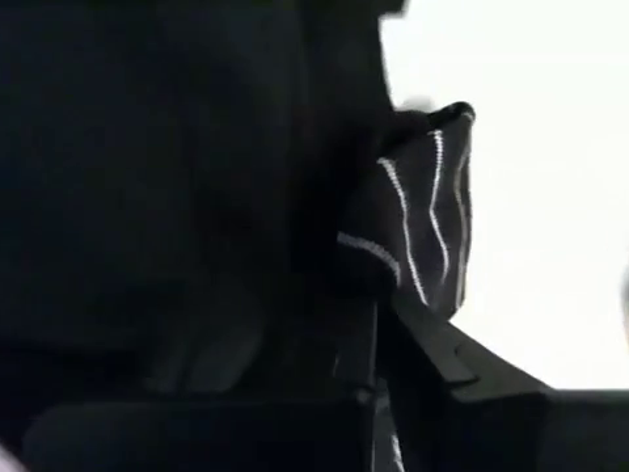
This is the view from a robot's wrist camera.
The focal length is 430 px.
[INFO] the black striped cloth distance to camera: 13.6 centimeters
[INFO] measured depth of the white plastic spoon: No white plastic spoon in this image
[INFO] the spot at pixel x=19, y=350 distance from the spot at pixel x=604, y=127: 23.4 centimeters
